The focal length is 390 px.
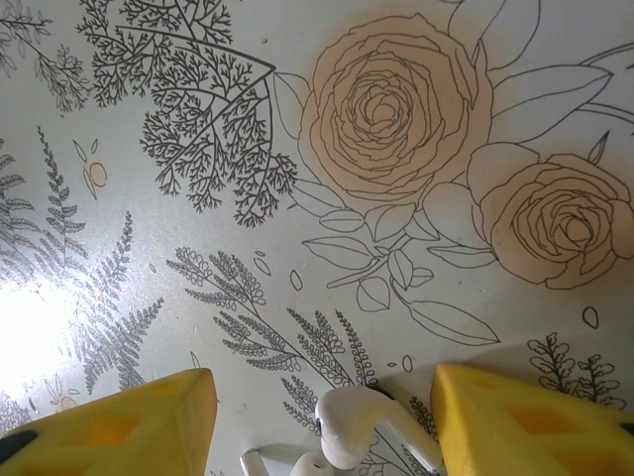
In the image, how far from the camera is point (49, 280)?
5.55 inches

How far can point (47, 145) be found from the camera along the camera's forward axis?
125 mm

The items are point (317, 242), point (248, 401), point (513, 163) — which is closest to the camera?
point (513, 163)

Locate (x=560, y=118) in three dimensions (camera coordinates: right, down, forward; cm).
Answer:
(4.5, -2.2, 7.2)

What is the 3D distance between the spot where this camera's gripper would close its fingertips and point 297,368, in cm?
1.6

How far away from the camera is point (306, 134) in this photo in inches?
3.60

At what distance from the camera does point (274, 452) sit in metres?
0.12

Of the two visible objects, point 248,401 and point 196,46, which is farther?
point 248,401

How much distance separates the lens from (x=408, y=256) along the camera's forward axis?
0.09 meters

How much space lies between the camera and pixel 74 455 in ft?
0.19

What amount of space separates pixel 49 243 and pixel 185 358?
2.60 inches

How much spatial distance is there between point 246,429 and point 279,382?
0.02m

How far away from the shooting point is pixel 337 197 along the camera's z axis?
9.2cm

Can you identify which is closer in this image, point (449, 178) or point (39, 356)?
point (449, 178)

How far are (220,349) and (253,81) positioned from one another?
0.08 m

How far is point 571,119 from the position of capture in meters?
0.07

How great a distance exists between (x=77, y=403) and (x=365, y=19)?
16.9 centimetres

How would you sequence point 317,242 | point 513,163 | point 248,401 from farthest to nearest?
point 248,401
point 317,242
point 513,163

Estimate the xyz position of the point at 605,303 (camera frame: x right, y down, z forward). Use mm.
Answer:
(57, 13, 76)

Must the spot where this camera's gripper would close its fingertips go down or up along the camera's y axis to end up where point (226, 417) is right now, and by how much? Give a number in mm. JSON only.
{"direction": "down", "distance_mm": 22}

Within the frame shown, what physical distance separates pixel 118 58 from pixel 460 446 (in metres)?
0.13

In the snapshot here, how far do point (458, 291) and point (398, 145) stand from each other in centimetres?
3.5

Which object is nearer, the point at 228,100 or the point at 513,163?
the point at 513,163

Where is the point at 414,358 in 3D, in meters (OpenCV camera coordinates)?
(0.023, 0.029, 0.094)

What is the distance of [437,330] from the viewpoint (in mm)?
91

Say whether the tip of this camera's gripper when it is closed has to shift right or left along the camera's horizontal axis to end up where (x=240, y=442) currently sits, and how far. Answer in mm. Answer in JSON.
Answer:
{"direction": "left", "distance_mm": 27}

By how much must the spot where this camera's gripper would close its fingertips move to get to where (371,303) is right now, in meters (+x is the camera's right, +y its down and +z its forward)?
(0.012, -0.019, 0.002)
